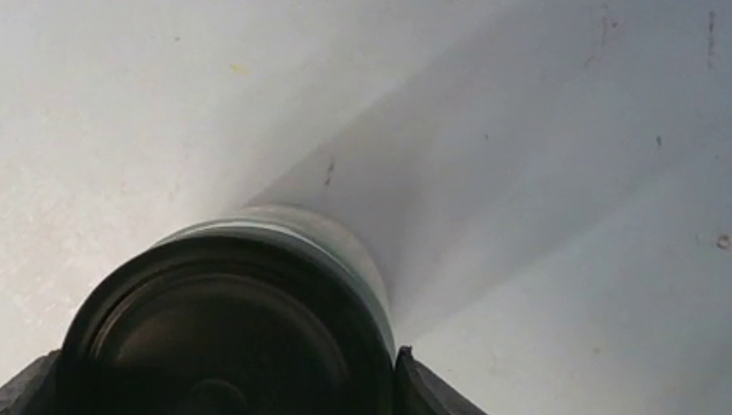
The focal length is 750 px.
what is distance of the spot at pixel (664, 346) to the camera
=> 0.238 m
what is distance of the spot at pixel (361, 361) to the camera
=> 0.128 m
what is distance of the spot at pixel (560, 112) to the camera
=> 0.235 m
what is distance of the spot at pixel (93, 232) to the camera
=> 0.234 m
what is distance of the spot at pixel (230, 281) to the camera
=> 0.127 m
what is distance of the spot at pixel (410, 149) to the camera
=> 0.235 m
